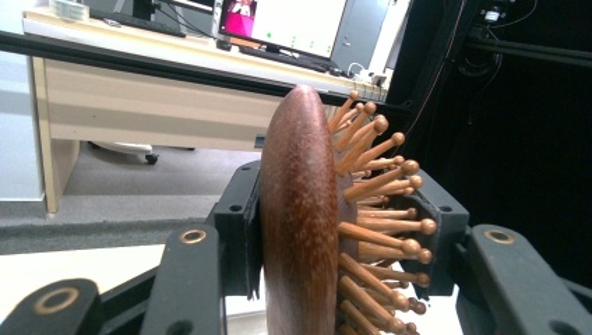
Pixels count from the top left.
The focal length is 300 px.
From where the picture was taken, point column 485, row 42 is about 1.14 m away.
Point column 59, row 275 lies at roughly 0.30 m from the camera.
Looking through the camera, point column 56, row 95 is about 1.05 m away.
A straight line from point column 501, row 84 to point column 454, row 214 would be 1.38 m long.
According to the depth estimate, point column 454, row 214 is 0.08 m from the camera.
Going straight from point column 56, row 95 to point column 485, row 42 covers 1.57 m.
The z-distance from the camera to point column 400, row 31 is 4.79 m.
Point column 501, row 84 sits 1.18 m from the camera.
